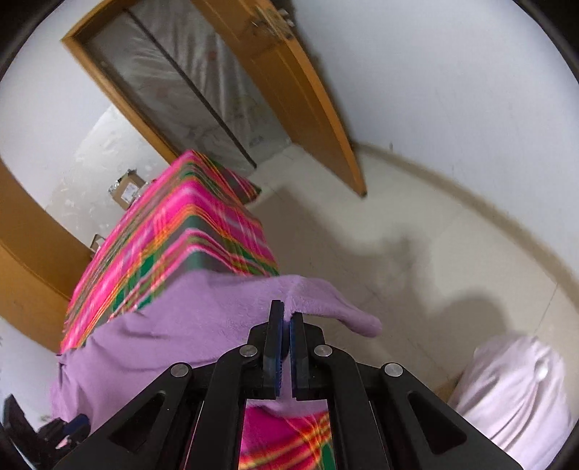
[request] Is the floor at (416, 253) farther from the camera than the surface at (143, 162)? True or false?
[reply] false
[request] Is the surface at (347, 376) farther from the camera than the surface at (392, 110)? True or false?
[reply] false
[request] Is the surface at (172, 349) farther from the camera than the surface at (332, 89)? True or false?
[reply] false
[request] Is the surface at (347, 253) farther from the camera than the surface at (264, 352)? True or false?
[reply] true
